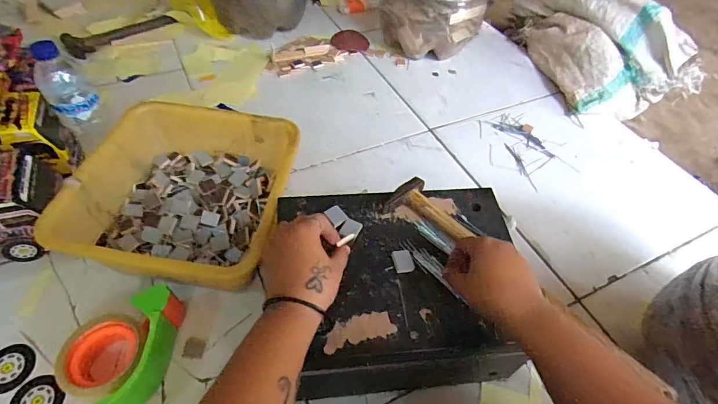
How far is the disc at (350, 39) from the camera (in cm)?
99.0
